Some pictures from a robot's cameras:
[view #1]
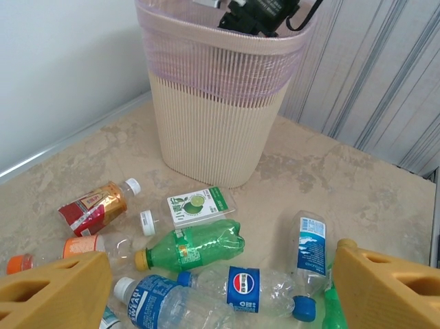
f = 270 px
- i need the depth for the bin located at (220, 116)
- 40.5 cm
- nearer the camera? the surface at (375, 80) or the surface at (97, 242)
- the surface at (97, 242)
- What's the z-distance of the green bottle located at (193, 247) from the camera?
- 37.9 cm
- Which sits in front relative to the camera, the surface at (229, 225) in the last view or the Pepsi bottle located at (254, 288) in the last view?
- the Pepsi bottle located at (254, 288) in the last view
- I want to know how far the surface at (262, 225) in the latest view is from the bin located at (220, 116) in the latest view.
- 21.1 cm
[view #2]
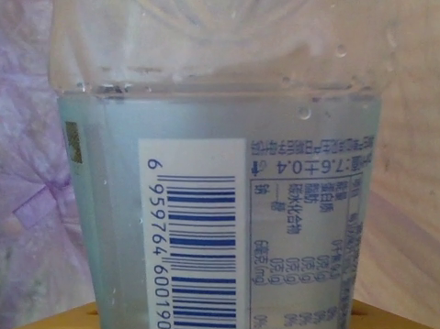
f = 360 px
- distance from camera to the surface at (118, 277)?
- 5.5 cm
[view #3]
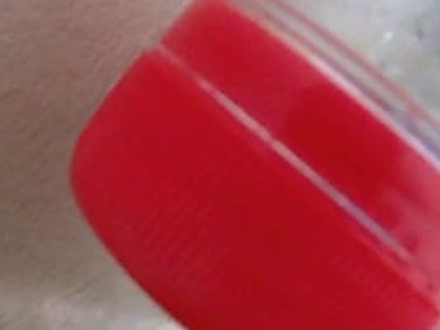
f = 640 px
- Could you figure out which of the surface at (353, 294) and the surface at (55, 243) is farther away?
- the surface at (55, 243)
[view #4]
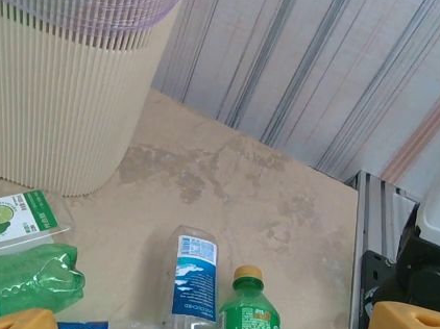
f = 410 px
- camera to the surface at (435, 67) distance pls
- 63.4 cm
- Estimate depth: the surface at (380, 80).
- 66.5 cm
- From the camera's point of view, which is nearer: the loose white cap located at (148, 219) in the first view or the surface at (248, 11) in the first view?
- the surface at (248, 11) in the first view
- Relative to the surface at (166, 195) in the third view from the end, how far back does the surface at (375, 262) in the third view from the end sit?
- 12.4 cm
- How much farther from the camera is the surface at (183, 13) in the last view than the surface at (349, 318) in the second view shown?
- 64.5 cm
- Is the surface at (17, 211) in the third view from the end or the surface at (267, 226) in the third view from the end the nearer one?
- the surface at (267, 226) in the third view from the end
